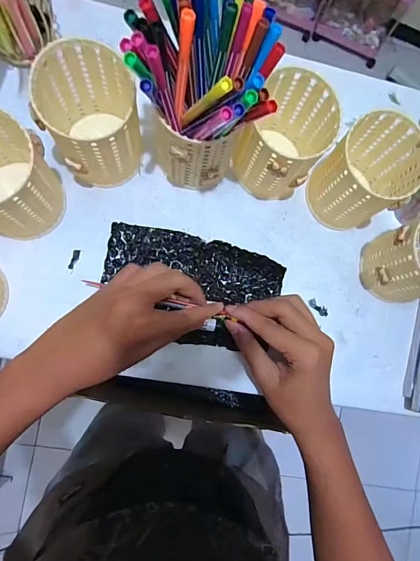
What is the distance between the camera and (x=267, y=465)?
2.202ft

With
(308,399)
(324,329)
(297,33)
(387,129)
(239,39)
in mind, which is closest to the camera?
(239,39)

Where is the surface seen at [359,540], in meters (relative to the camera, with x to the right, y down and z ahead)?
(0.147, 0.255, 0.326)

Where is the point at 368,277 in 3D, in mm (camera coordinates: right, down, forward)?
(184, -2, 415)

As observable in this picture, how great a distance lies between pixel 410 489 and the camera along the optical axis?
147.8 cm

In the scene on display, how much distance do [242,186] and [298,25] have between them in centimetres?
162.1

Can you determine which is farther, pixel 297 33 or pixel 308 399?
pixel 297 33

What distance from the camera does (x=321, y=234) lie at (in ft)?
1.407

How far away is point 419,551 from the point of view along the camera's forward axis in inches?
56.07

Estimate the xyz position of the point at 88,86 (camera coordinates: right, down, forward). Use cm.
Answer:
(-11.5, -18.4, 37.6)

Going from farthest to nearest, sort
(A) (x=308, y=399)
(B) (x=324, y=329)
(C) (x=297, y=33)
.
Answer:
(C) (x=297, y=33), (B) (x=324, y=329), (A) (x=308, y=399)

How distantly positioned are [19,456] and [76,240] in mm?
1266

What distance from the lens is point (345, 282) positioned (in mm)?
420

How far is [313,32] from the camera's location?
166.3 centimetres

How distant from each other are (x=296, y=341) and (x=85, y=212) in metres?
0.257

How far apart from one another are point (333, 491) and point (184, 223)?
316 mm

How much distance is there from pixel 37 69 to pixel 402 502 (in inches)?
75.85

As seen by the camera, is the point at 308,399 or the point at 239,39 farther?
the point at 308,399

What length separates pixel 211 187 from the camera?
0.418 m

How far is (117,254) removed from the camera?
1.296 ft

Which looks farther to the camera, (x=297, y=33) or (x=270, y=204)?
(x=297, y=33)

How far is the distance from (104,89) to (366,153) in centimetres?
28.1

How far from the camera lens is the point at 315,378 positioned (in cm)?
31.8
